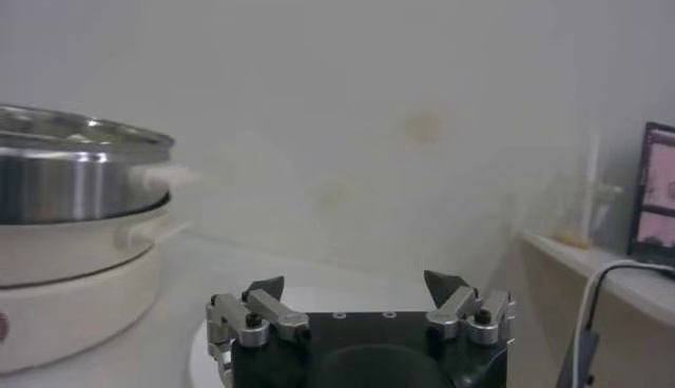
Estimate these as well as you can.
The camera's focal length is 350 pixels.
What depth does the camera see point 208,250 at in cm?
The depth is 68.0 centimeters.
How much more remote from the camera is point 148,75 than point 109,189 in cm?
Point 148,75 is farther by 37.5 centimeters.
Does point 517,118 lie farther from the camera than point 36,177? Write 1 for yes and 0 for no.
1
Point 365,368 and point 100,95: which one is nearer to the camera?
Looks like point 365,368.
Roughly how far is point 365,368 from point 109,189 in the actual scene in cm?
That's roughly 31.6 centimeters.
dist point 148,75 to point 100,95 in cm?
It's about 10.8 centimeters.
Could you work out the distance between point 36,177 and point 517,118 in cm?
It comes to 75.7 centimeters.
